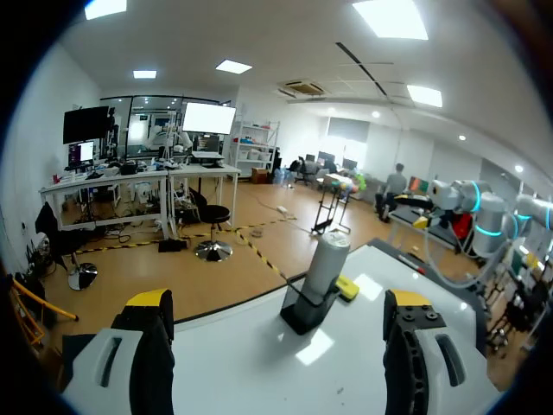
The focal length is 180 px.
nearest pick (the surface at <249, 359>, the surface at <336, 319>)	The surface at <249, 359>.
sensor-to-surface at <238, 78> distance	11 ft.
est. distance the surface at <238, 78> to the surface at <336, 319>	15 ft.
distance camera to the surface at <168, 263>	5 ft.
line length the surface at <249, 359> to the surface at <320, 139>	20 ft.
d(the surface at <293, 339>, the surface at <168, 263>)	5 ft.
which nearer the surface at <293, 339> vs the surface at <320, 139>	The surface at <293, 339>.
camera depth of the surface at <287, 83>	11 ft.
